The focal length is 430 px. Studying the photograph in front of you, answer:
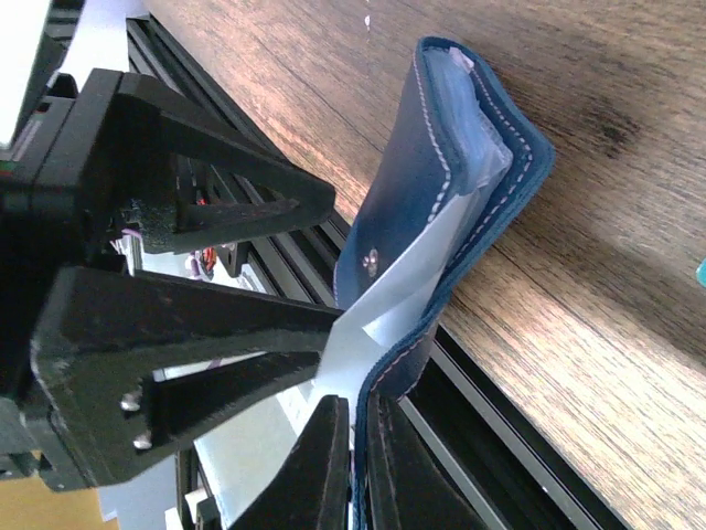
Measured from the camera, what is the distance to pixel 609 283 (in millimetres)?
112

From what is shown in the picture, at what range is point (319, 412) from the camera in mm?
81

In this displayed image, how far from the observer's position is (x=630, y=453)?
0.116 meters

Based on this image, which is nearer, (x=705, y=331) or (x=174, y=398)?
(x=705, y=331)

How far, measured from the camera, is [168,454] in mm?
116

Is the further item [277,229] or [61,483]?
[277,229]

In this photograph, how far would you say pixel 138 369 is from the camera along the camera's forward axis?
8.6cm

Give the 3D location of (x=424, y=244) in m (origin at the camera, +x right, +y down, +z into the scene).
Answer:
(0.016, -0.004, 0.091)

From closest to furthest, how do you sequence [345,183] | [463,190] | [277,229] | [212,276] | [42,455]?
[463,190]
[42,455]
[277,229]
[345,183]
[212,276]

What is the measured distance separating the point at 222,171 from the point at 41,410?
10.20 inches

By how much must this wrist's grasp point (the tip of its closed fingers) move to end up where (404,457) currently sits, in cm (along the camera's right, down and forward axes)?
(0.6, -0.5, -3.1)

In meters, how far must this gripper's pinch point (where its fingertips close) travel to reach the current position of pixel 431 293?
0.033

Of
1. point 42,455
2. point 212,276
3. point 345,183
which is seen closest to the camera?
point 42,455

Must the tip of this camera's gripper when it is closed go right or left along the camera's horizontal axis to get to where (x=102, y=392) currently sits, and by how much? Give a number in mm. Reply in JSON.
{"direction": "left", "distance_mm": 51}

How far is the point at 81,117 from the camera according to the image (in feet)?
0.376

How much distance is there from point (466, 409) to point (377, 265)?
9.2 cm

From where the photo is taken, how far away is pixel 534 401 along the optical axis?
0.456 ft

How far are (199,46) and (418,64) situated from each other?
282mm

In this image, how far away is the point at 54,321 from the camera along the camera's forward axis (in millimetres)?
74

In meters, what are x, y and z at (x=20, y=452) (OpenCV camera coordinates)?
(-0.078, 0.044, 0.101)

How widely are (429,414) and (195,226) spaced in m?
0.124

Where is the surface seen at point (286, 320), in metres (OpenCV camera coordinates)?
(-0.016, 0.013, 0.104)

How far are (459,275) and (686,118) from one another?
5.9 cm

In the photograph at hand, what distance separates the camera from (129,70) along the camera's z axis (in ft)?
1.865

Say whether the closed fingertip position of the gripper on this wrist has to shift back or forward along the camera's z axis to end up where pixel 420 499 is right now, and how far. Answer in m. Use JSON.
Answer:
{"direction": "back", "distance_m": 0.041}

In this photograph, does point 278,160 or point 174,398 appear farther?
point 278,160

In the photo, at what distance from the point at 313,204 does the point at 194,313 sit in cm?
8.4
